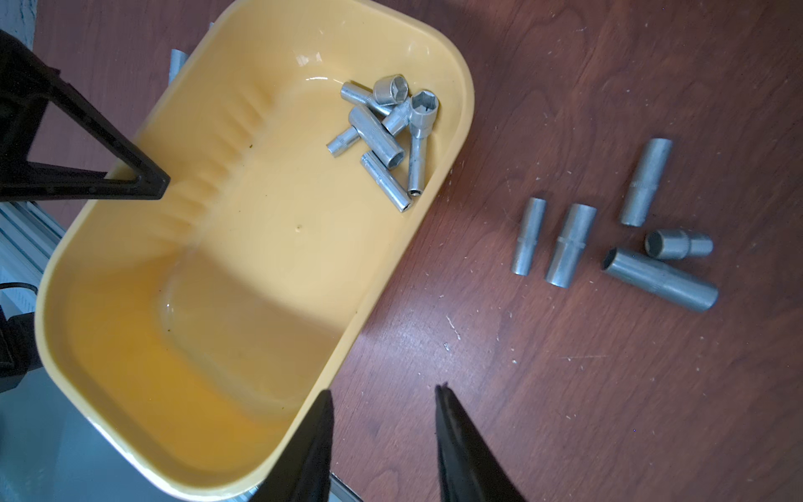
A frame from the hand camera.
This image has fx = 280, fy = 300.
The fingertips lie closer to one of the silver steel socket at (x=536, y=204) and the grey metal socket at (x=648, y=173): the silver steel socket.
The fingertips lie closer to one of the shallow yellow plastic tub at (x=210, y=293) and the long silver socket at (x=645, y=272): the long silver socket.
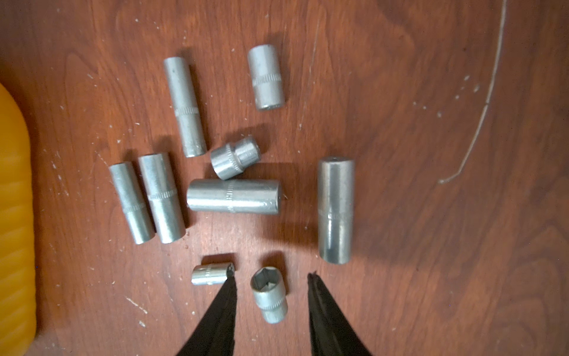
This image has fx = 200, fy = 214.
The fingertips lie closer to one of the short socket at (x=267, y=283) and the longer socket at (x=161, y=189): the short socket.
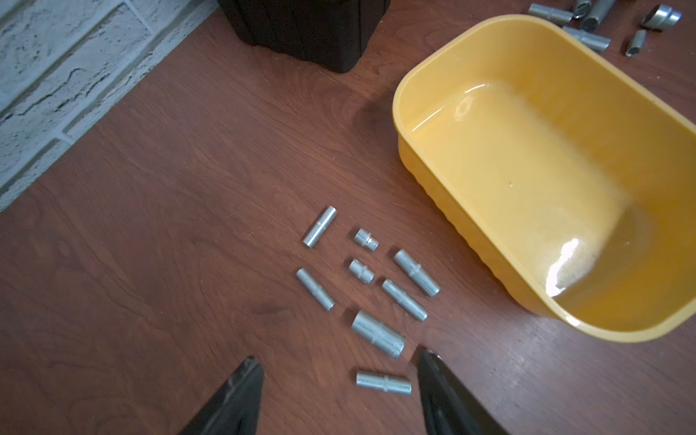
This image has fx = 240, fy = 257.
The fingertips lie closer to one of the long silver socket at (x=368, y=327) and the grey metal socket at (x=303, y=275): the long silver socket.
